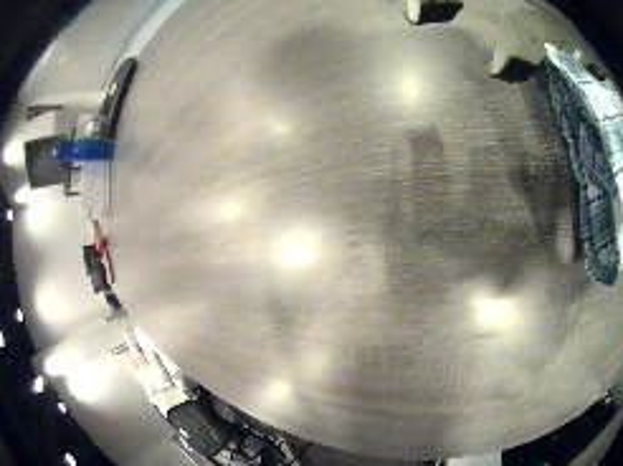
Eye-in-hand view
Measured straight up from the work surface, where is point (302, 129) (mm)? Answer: 0 millimeters
